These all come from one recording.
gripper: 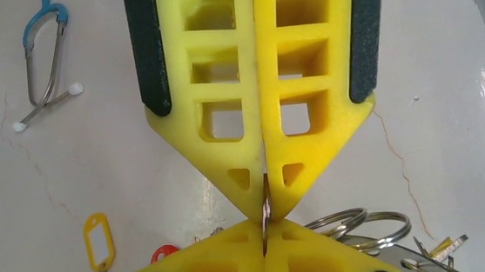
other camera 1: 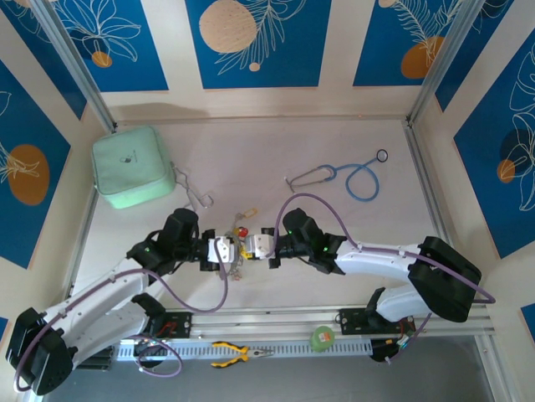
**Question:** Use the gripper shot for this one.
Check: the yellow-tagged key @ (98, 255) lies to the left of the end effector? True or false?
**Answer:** True

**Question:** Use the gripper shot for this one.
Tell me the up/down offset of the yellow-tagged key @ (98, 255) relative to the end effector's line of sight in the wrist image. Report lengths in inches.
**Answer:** 5.5in down

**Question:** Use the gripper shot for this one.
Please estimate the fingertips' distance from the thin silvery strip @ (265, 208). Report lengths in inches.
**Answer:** Approx. 0.7in

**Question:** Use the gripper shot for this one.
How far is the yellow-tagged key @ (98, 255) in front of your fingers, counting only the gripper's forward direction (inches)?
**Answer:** Approx. 4.5in

